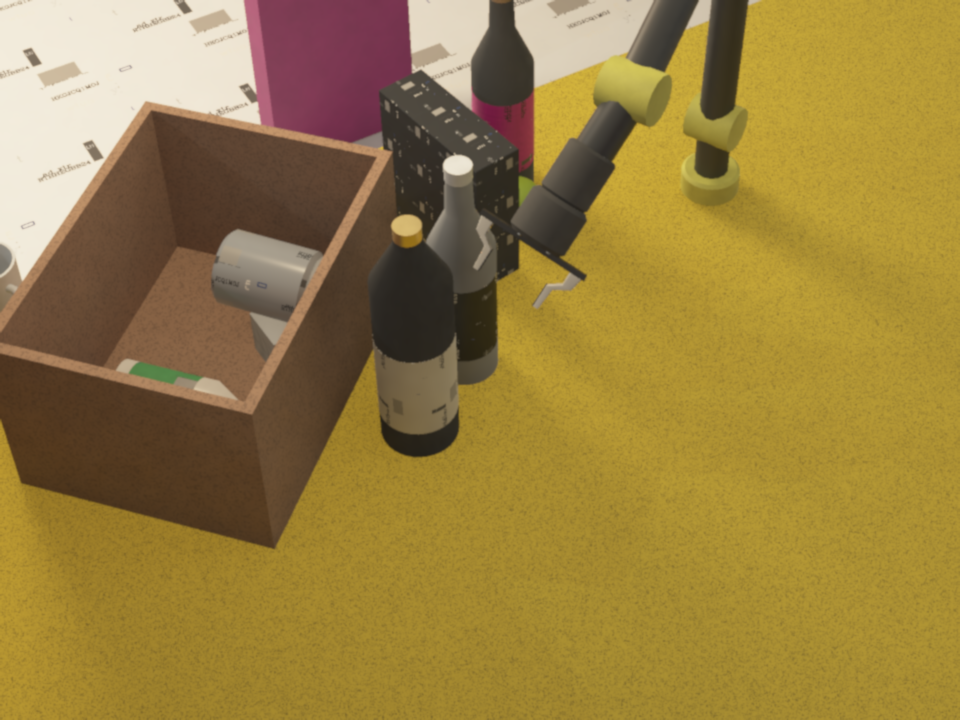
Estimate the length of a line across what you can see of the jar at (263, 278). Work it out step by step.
Physical span ≈ 8.4 cm
Edge pixels: (254, 312), (274, 239)
Apparent span = √((274 − 254)² + (312 − 239)²) = 76 px
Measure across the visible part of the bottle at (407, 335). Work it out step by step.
Physical span ≈ 8.6 cm
Edge pixels: (372, 337), (455, 334)
Apparent span = √((455 − 372)² + (337 − 334)²) = 83 px
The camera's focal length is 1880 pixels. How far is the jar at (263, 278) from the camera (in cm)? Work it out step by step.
Distance from the camera = focal length × physical span ÷ apparent span = 1880 × 8.4 ÷ 76 = 207.8 cm
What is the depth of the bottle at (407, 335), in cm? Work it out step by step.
Distance from the camera = focal length × physical span ÷ apparent span = 1880 × 8.6 ÷ 83 = 194.8 cm
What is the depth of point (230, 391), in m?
2.137
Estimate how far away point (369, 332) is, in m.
2.151
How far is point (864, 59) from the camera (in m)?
2.517
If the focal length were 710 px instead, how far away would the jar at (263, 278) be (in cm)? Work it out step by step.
Distance from the camera = focal length × physical span ÷ apparent span = 710 × 8.4 ÷ 76 = 78.5 cm
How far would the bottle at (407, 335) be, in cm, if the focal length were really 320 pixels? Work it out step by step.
Distance from the camera = focal length × physical span ÷ apparent span = 320 × 8.6 ÷ 83 = 33.2 cm
